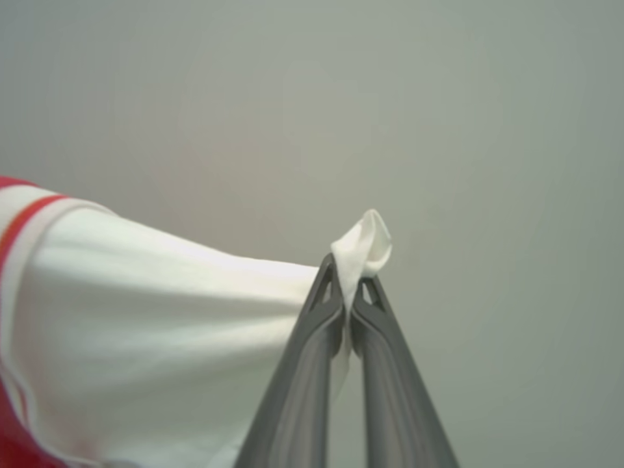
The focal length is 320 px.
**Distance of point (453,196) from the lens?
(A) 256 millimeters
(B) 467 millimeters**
(A) 256 millimeters

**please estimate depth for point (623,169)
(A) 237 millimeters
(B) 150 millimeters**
(A) 237 millimeters

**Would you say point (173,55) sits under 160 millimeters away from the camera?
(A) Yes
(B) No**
(B) No

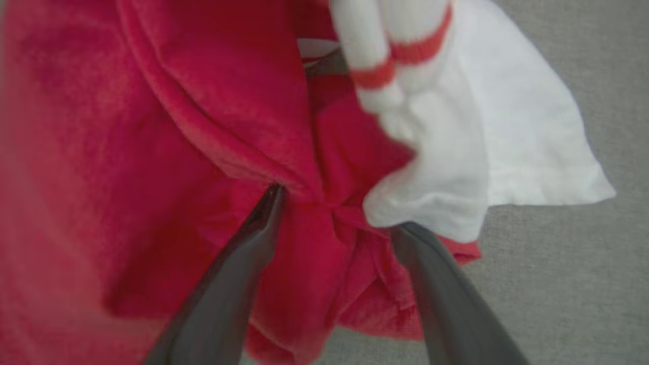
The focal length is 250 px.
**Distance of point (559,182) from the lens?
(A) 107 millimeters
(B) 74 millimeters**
(A) 107 millimeters

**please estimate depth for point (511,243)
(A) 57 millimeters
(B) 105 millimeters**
(B) 105 millimeters

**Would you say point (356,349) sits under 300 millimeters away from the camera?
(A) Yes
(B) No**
(A) Yes

